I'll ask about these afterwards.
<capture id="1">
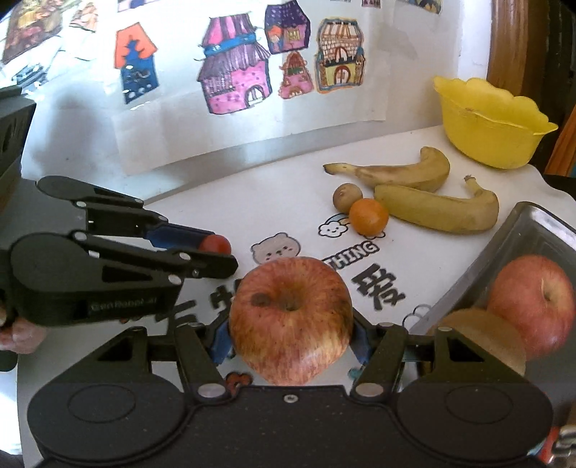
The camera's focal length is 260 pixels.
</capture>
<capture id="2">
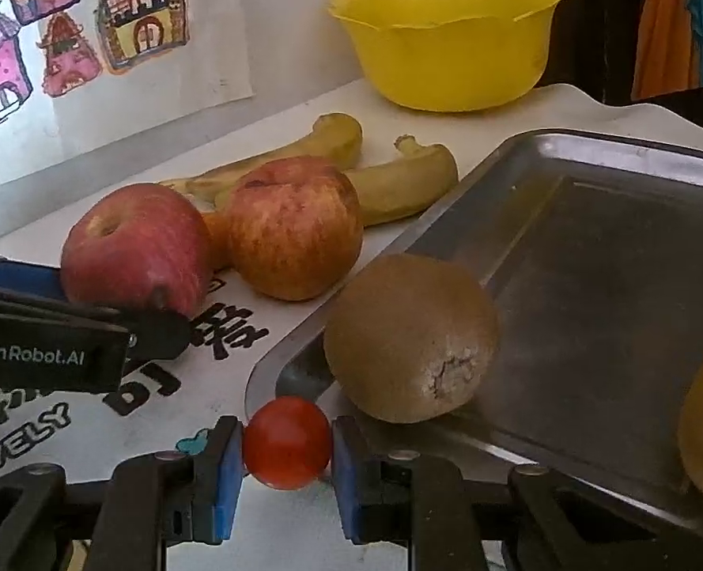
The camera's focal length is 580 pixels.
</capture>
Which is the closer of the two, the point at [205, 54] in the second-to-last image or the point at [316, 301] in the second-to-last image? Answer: The point at [316, 301] in the second-to-last image is the nearer one.
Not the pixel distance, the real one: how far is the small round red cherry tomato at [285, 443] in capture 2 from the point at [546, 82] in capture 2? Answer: About 0.670m, straight-line.
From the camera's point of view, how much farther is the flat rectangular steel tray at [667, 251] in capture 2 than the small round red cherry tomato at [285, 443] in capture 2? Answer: My estimate is 0.140m.
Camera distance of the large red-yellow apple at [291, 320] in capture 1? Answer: The large red-yellow apple at [291, 320] in capture 1 sits about 0.099m away.
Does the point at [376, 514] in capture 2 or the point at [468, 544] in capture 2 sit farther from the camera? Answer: The point at [376, 514] in capture 2, it's more distant.
